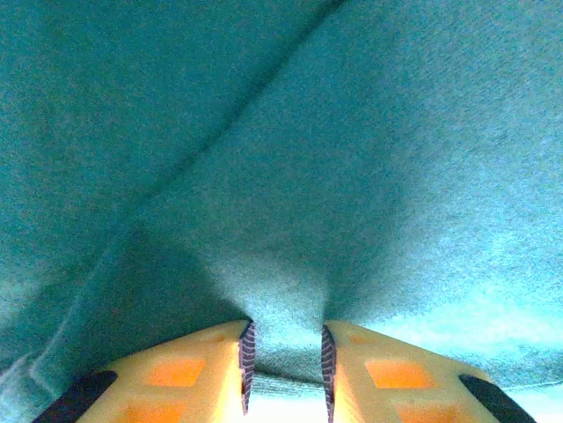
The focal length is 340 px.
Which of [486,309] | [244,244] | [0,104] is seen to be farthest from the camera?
[486,309]

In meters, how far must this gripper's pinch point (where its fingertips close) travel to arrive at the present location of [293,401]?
0.030

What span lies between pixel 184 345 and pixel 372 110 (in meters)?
0.062

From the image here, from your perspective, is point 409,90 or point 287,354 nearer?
point 409,90

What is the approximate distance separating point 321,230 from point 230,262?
21mm

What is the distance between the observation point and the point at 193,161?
64mm

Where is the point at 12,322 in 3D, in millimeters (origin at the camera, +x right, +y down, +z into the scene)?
(-59, 24, 74)

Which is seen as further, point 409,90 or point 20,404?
point 20,404

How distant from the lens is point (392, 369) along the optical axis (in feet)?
0.229

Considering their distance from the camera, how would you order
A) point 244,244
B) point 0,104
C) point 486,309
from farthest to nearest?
1. point 486,309
2. point 244,244
3. point 0,104

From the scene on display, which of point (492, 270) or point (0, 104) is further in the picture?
point (492, 270)

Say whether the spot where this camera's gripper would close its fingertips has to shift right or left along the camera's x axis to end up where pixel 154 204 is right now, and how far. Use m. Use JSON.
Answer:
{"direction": "left", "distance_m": 0.026}

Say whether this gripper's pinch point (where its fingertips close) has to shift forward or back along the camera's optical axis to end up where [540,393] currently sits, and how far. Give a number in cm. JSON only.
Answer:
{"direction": "forward", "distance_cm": 3.0}

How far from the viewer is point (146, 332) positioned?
0.079 m

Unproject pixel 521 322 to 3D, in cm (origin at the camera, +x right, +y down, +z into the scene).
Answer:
(7.2, 3.3, 10.2)

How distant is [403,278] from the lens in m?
0.088

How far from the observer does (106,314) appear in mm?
75

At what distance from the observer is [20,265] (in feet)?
0.220

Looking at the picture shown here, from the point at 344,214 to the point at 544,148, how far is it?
0.144 ft

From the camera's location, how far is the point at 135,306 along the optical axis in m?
0.076

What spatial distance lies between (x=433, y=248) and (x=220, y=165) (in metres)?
0.056

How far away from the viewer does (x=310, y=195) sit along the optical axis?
0.231 feet

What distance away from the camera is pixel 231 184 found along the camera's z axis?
6.6cm

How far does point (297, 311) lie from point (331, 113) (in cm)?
5.0

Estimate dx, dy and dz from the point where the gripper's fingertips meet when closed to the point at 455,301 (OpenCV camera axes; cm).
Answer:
(4.6, -0.9, 0.0)

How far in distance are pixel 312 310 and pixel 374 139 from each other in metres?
0.046

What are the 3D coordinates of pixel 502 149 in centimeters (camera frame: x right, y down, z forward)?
(4.6, -1.3, 7.1)
